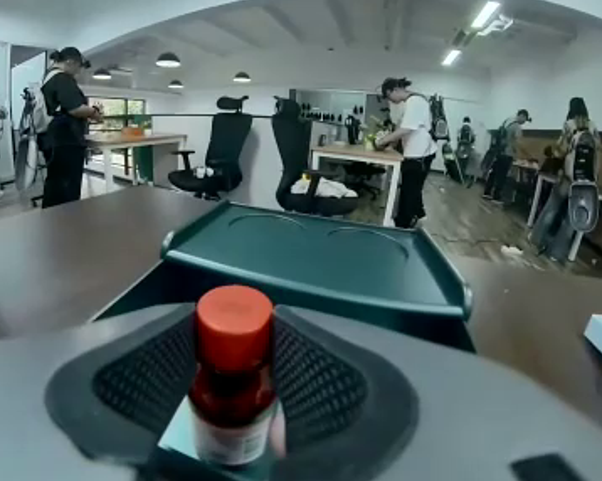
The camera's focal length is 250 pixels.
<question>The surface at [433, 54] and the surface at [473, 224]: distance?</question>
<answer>3.85 m</answer>
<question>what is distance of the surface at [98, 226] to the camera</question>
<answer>0.36 m</answer>
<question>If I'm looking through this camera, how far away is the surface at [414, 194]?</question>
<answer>2.49 m</answer>
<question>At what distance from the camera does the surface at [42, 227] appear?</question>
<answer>0.30 m</answer>
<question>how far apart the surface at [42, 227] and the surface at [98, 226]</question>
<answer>0.11 m</answer>
